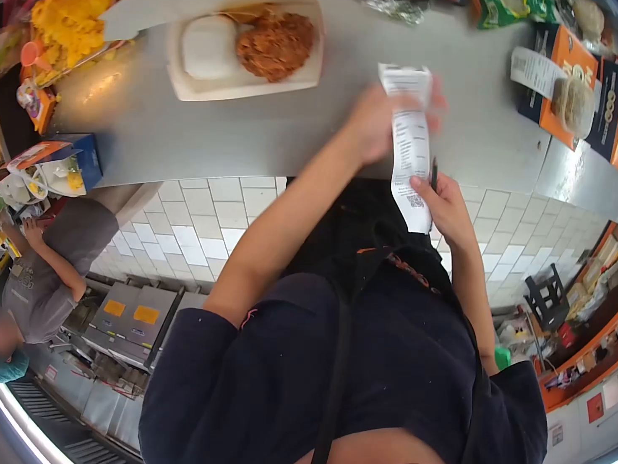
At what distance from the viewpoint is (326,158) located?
28.5 cm

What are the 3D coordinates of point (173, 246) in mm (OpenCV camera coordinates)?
(-1049, 110, 1806)

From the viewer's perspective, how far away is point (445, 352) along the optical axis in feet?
0.61

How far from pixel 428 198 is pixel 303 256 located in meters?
0.20

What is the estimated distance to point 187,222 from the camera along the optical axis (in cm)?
161.8

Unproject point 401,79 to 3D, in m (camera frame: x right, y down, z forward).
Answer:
(0.102, -0.166, 0.233)

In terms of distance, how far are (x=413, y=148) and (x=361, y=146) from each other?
0.243 ft

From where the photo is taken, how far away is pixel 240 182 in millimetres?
1378

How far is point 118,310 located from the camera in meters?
1.82

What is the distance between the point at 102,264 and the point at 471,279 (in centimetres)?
300.4

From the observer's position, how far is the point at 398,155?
291 mm

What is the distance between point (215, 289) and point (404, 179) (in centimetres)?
27.8

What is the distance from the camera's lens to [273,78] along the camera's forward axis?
11.28 inches

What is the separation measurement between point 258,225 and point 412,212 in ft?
0.63

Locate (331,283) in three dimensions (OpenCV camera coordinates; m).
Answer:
(0.022, 0.049, 0.242)

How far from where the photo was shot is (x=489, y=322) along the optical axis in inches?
11.60

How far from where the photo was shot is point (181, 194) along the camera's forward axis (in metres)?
1.47
